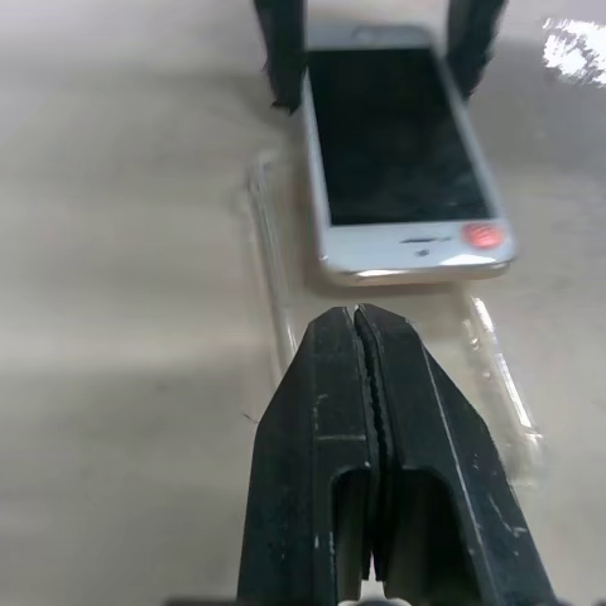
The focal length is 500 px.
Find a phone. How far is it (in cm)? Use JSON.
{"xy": [404, 198], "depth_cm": 14.5}
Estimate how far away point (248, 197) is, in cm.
15.6
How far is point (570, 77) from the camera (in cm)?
20.5
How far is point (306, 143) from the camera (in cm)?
15.4
